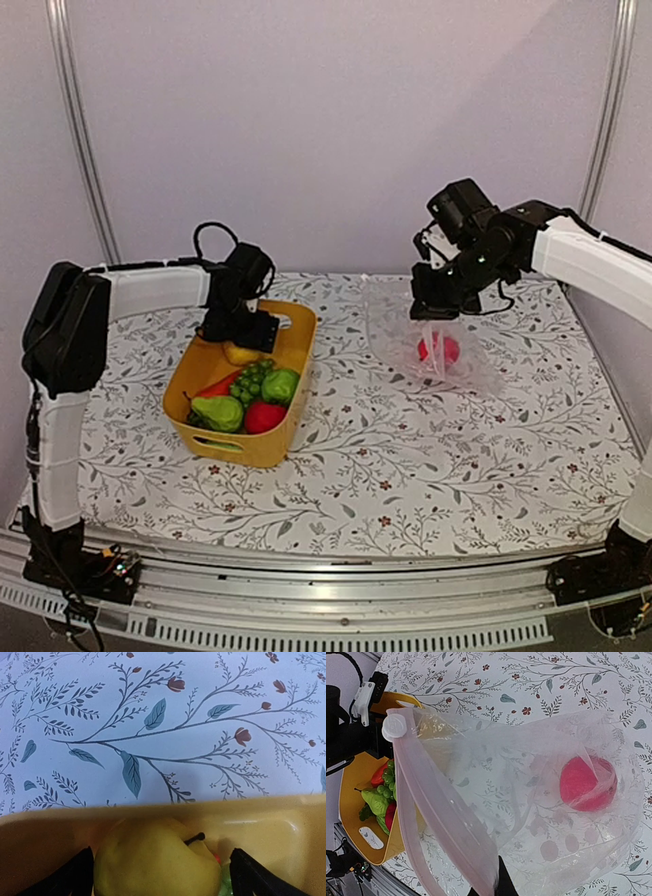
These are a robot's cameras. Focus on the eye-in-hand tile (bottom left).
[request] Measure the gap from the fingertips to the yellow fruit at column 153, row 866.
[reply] Approx. 2.0 centimeters
